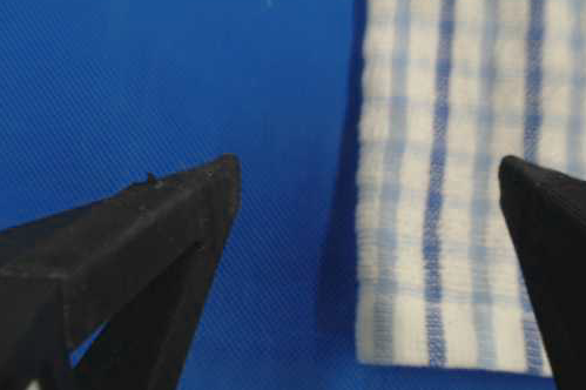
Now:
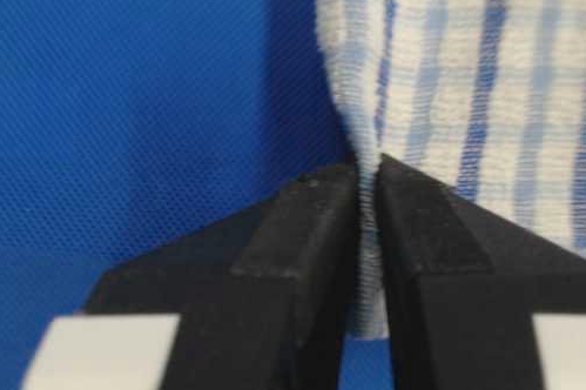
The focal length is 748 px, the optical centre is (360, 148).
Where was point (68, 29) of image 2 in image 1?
[187, 142]
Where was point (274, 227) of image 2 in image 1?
on the gripper
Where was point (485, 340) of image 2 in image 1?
on the gripper
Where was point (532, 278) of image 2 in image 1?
on the gripper
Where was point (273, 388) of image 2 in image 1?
on the gripper
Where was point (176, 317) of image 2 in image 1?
on the gripper
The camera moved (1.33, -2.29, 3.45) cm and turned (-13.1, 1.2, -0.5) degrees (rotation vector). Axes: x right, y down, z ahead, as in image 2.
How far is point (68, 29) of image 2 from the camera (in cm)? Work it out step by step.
In image 1: (187, 142)
Lens distortion: small
Corrected for the turn = (187, 142) rotated by (13.1, -1.2, 0.5) degrees = (166, -35)
Parallax in x = 166 - 68 = 98 px
Pixels from centre = 166 - 360 = -194 px
Depth = (focal length * move right - pixels from centre * move ahead) / parallax = (748 * 1.33 - (-194) * 3.45) / 98 = (994.84 - (-669.3)) / 98 = 1664.14 / 98 = 17.0 cm
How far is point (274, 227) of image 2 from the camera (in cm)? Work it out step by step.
In image 1: it moves with the camera, so can't triangulate
Estimated depth ~ 11.0 cm
